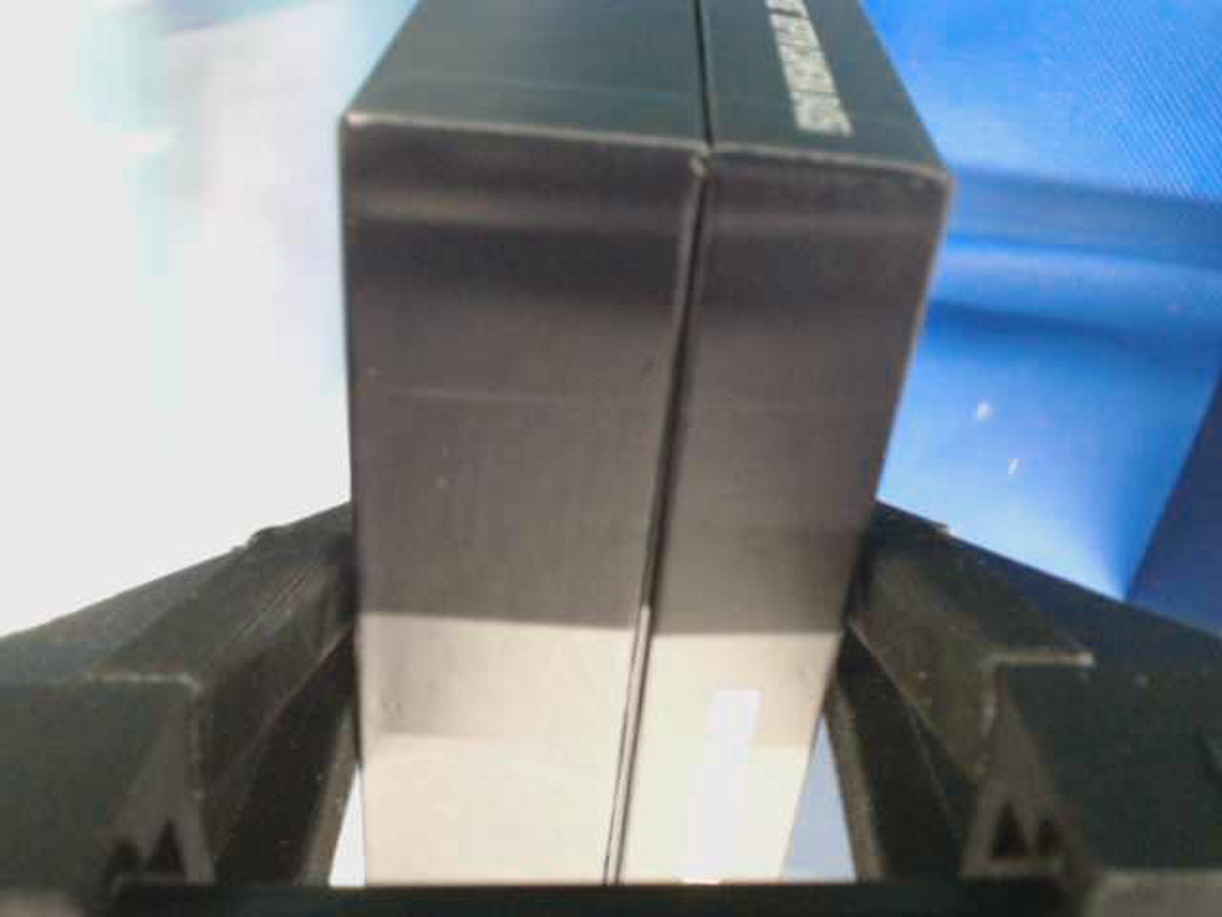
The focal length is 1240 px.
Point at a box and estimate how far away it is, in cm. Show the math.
Position in the image: (611, 383)
Edges: (350, 442), (886, 442)
Size in the image = 886 - 350 = 536 px
True size ~ 4.8 cm
Depth = focal length * true size / size in the image = 1240 * 4.8 / 536 = 11.1 cm
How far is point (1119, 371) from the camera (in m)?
0.289
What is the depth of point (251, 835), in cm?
11.9
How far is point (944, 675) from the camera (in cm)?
10.8
